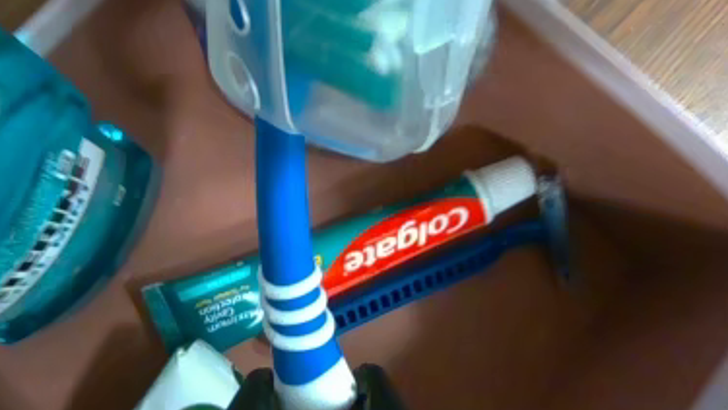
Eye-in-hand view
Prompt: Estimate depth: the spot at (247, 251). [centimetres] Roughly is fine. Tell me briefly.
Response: The range from the camera to the spot at (247, 251) is 24 cm.

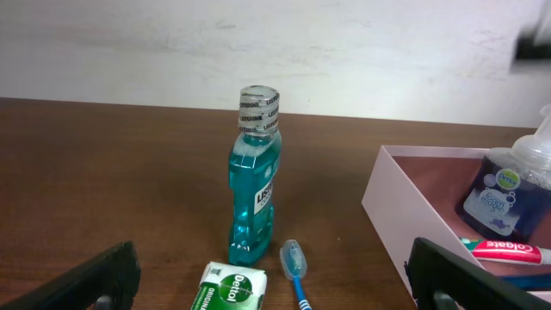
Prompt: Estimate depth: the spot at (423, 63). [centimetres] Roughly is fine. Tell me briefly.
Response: The range from the camera to the spot at (423, 63) is 60 cm.

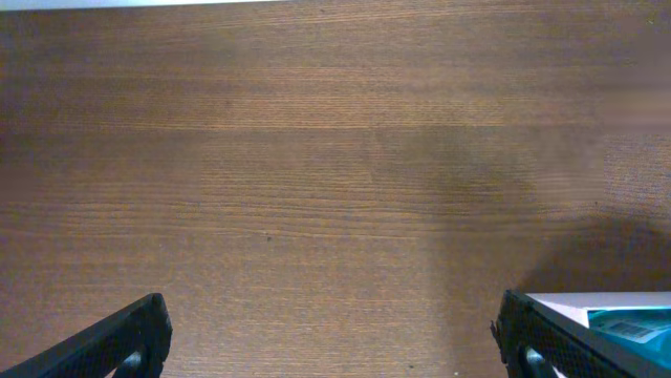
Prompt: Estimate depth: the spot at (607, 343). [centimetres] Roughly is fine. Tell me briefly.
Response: The range from the camera to the spot at (607, 343) is 6 cm.

